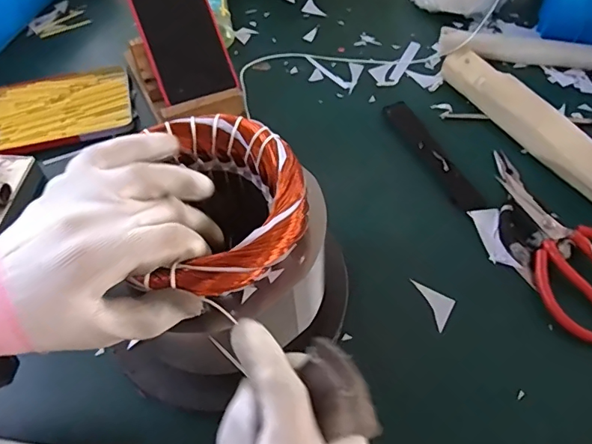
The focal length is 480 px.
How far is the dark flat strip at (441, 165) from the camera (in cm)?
47.5
